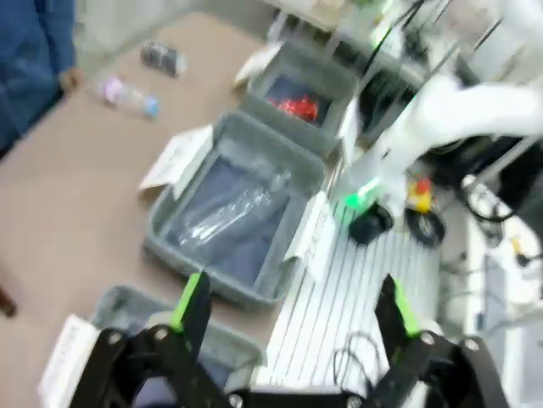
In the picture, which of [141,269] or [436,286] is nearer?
[141,269]

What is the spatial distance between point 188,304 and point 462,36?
8.643 feet

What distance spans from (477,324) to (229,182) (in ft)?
2.454

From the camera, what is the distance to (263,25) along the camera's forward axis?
238.3 centimetres

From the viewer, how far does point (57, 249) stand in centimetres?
40.8

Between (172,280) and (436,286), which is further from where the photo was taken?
(436,286)

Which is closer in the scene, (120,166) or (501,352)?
(120,166)

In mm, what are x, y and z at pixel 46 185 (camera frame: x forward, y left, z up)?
(444, 402, 41)

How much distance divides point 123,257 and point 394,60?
5.425ft

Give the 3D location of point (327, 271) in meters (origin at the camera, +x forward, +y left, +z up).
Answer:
(0.732, -0.137, -0.153)

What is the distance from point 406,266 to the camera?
835 millimetres

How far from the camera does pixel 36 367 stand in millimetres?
309

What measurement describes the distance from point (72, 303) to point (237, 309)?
0.869ft

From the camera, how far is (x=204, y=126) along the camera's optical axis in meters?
0.626

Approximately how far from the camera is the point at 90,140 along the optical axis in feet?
1.689

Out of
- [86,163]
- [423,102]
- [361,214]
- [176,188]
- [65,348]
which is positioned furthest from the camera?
[361,214]

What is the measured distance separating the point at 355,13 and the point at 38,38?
185.7 centimetres

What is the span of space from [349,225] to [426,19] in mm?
2101

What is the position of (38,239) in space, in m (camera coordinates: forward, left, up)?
(0.401, 0.382, -0.050)

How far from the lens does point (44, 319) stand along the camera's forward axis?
35.1cm

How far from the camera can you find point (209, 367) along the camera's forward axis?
0.405 m

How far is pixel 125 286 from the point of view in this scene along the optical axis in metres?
0.345

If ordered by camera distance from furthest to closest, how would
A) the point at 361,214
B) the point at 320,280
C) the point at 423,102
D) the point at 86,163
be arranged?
the point at 361,214, the point at 320,280, the point at 423,102, the point at 86,163
